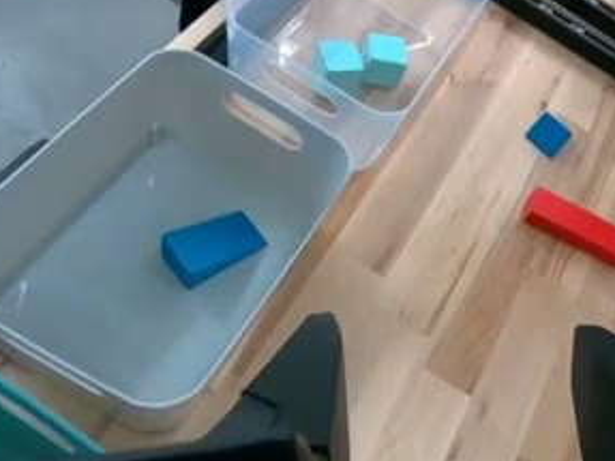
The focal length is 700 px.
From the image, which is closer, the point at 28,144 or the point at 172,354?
the point at 172,354

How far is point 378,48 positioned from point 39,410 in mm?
353

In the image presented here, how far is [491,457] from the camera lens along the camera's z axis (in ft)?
1.409

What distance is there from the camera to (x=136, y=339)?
43.0cm

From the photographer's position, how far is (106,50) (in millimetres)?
1595

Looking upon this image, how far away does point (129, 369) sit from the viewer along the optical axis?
1.382 feet

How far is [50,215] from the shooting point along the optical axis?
43.4 cm

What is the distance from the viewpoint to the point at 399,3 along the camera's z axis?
61.8 cm

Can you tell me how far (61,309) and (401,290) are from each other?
0.683 ft

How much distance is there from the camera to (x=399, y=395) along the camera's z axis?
0.441 m

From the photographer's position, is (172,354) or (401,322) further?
(401,322)

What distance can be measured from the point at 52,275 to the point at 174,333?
7.6 cm

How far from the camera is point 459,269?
19.54 inches

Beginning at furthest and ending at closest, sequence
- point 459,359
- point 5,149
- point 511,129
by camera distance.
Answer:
point 5,149 → point 511,129 → point 459,359

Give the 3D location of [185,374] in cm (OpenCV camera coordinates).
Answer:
(-6.8, 8.4, 42.5)

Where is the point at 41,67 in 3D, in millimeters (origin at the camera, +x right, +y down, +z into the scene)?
(-522, -329, 1541)

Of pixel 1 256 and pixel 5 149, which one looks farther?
pixel 5 149

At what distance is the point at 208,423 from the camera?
417 mm

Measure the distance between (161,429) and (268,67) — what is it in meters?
0.240

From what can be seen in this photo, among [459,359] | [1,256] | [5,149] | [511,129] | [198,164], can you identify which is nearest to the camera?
[1,256]

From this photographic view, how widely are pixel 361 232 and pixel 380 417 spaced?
5.20 inches

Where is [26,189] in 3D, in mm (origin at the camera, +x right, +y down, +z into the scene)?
(-142, -21, 397)

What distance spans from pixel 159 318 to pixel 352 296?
121mm
